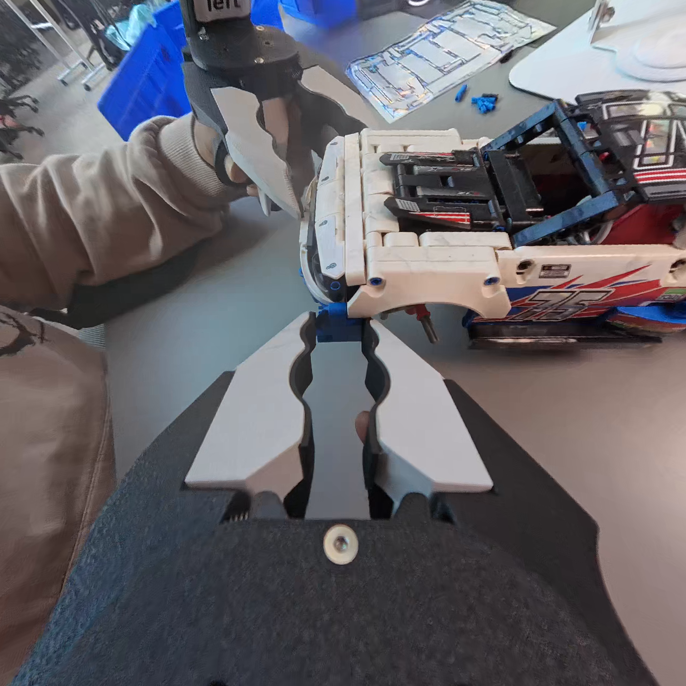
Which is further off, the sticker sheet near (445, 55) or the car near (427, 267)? the sticker sheet
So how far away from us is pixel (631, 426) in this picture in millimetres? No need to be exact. 160 millimetres
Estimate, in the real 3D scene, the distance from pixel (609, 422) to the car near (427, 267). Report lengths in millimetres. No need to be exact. 147 millimetres
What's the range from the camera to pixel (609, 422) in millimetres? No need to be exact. 164 millimetres
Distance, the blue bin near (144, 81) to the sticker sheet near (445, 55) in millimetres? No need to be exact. 429 millimetres
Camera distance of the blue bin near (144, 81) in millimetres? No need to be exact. 428 millimetres
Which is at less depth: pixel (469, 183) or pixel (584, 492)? pixel (469, 183)
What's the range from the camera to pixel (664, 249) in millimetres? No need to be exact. 114 millimetres
